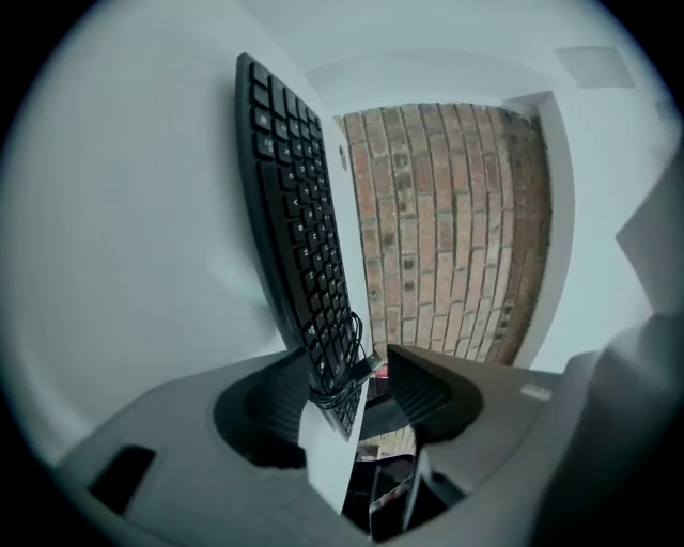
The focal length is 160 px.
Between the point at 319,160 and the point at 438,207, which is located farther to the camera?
the point at 438,207

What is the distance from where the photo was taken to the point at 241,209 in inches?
4.31

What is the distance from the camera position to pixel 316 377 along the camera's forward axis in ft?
0.40

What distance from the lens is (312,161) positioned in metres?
0.15

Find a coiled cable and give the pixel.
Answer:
(360, 371)

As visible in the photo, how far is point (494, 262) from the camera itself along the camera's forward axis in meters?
0.47

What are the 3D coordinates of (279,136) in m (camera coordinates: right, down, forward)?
(-0.049, -0.102, 0.094)

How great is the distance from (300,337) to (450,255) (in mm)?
559

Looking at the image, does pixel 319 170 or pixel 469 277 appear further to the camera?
pixel 469 277

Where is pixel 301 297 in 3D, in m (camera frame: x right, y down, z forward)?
(-0.035, 0.020, 0.124)

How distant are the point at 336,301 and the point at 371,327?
0.53 metres

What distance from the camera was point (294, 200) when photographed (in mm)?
118

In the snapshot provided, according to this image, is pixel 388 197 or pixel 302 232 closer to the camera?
pixel 302 232

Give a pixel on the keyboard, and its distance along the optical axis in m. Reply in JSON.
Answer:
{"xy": [294, 214], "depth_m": 0.117}

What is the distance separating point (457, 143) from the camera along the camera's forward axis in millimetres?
372

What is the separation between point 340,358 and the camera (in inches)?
7.44

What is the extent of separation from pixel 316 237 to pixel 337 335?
0.12 m

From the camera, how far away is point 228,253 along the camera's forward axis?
0.10m

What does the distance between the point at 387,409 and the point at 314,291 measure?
681mm
